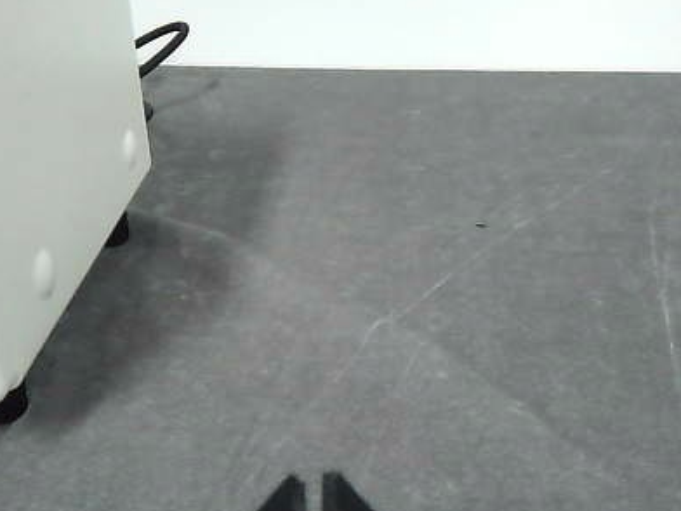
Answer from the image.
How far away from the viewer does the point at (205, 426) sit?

Approx. 29.9 cm.

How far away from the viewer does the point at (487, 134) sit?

Approx. 56.8 cm.

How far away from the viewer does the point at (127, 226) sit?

Approx. 43.5 cm.

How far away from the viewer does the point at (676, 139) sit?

Approx. 56.2 cm.

